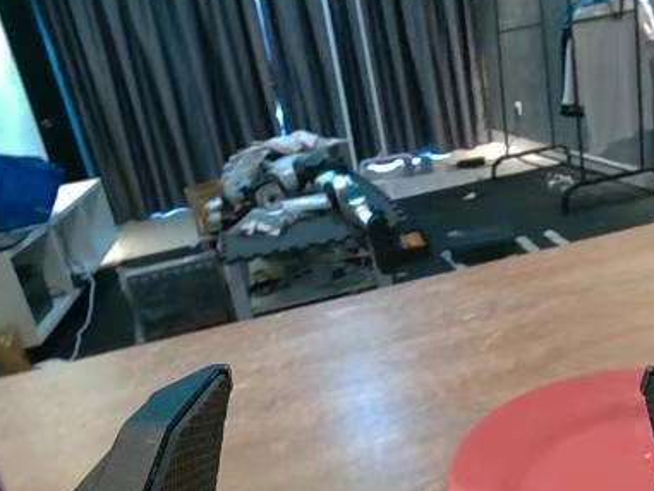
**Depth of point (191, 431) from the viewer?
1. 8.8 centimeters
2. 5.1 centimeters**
1.

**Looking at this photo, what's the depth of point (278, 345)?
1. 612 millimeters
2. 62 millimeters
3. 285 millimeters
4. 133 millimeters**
1.

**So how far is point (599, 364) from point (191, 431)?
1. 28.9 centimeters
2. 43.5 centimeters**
2.

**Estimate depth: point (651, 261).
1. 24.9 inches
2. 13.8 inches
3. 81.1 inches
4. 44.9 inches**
1.

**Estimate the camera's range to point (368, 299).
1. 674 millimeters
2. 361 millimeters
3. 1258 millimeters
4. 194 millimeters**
1.

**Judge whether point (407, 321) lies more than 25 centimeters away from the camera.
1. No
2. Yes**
2.

